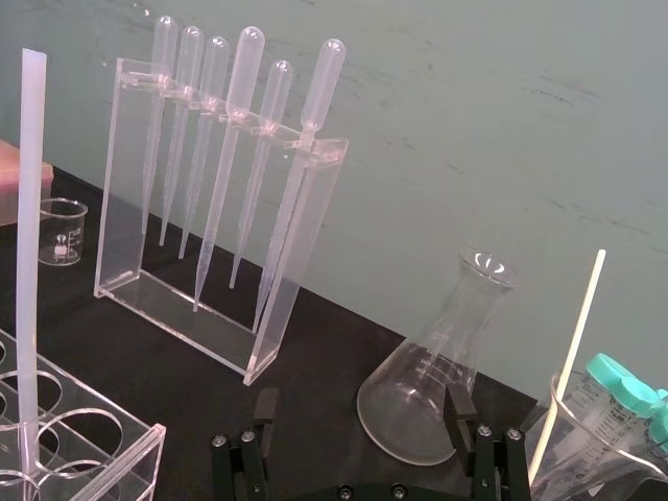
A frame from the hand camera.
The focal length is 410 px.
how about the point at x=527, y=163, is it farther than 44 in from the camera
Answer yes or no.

no

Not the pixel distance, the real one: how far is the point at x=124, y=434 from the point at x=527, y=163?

approx. 22 in

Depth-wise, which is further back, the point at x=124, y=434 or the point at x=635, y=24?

the point at x=635, y=24

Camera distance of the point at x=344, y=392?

approx. 13 in

